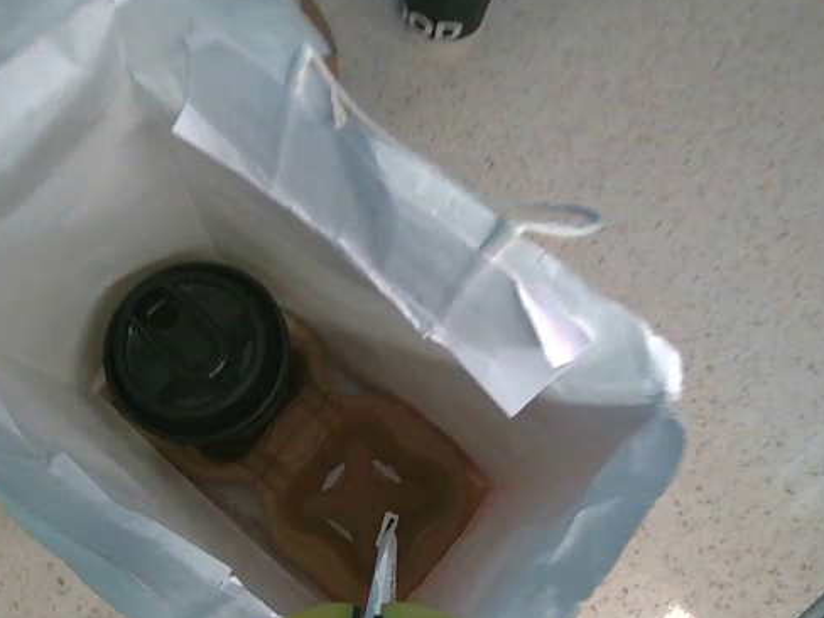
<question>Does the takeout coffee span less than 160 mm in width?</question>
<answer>yes</answer>
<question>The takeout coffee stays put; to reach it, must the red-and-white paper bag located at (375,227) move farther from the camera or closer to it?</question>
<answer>farther</answer>
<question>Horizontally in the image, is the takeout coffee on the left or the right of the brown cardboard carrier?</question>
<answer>left</answer>
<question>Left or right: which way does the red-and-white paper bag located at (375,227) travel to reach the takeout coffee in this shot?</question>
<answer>left</answer>
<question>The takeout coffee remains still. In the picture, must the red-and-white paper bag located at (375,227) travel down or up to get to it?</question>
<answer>down</answer>
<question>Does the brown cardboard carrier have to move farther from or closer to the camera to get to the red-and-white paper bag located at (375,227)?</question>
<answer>closer</answer>
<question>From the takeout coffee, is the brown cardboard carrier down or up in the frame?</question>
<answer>down</answer>
